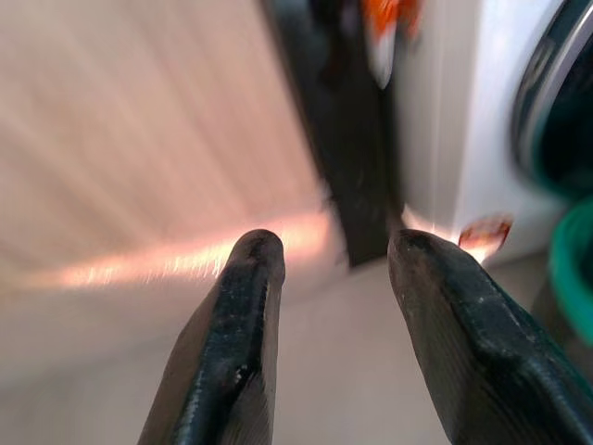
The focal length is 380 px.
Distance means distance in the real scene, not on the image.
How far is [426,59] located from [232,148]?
0.287 metres

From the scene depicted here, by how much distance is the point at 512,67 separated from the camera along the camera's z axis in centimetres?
35.5

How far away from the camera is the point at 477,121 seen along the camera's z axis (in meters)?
0.403

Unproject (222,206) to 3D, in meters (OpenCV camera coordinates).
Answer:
(-0.123, -0.017, 0.616)

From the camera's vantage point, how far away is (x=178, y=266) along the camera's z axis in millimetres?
697

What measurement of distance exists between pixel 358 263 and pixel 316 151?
364 millimetres

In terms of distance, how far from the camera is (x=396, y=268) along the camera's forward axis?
9.7 cm

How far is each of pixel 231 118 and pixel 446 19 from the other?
287mm

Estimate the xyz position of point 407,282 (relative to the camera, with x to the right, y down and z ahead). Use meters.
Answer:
(0.026, 0.016, 0.087)

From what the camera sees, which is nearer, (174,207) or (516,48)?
(516,48)

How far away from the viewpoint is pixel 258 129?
52.5cm

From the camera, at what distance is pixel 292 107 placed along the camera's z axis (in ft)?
1.676

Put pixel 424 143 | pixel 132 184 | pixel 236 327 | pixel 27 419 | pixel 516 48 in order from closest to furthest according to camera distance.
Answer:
pixel 236 327 → pixel 516 48 → pixel 424 143 → pixel 132 184 → pixel 27 419

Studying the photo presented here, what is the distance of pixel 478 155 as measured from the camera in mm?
439

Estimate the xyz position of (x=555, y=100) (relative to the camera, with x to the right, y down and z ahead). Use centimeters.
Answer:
(26.3, -11.7, 36.9)

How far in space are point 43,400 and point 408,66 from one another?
3.498 ft

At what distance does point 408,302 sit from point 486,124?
387 mm

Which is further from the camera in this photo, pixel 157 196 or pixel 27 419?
pixel 27 419

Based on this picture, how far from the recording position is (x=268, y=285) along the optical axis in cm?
7.0

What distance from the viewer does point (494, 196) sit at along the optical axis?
1.643 feet

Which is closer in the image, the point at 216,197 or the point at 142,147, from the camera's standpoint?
the point at 142,147

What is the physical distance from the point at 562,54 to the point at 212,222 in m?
0.518

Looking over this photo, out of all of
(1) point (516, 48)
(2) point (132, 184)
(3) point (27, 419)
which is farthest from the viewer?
(3) point (27, 419)
